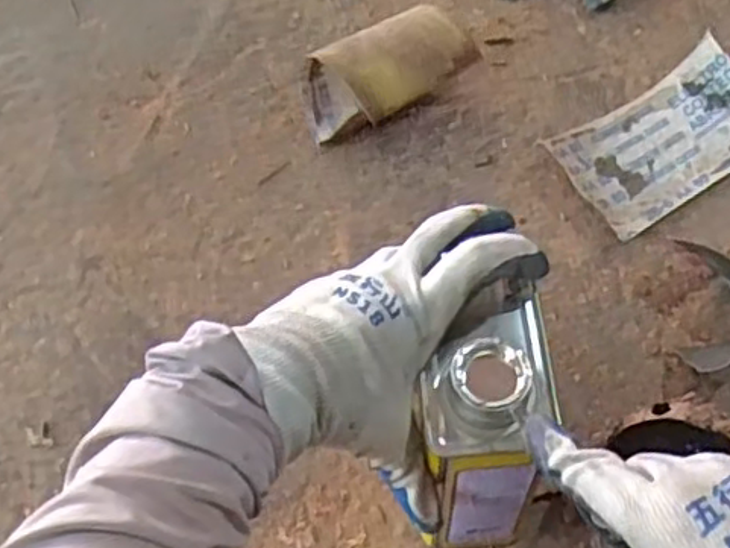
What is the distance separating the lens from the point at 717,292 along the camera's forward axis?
0.623m

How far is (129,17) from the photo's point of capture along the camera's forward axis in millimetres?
778

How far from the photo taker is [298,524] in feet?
1.814

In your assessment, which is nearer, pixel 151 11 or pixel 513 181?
pixel 513 181

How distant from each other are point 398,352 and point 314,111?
366 mm

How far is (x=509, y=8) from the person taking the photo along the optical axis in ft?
2.567

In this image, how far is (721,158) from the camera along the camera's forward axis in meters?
0.687

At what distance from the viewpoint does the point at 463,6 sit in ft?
2.563

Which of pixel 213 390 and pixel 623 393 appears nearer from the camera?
pixel 213 390

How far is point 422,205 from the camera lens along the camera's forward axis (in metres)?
0.675

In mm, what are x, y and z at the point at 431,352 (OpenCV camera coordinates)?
(32, 37, 412)

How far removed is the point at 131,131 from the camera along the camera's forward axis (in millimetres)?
714

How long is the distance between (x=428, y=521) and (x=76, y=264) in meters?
0.351

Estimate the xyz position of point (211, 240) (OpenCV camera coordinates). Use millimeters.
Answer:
(-115, -25, 666)

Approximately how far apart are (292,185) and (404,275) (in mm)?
291

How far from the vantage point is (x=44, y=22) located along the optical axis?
2.546 feet

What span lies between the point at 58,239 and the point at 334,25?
297mm

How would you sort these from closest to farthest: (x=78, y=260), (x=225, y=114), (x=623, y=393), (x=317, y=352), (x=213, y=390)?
(x=213, y=390), (x=317, y=352), (x=623, y=393), (x=78, y=260), (x=225, y=114)

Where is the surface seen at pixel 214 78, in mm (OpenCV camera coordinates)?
(-125, -163, 742)

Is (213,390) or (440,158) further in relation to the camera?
(440,158)

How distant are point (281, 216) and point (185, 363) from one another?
0.343m

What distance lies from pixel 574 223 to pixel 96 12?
45.3 cm

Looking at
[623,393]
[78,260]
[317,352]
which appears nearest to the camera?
[317,352]
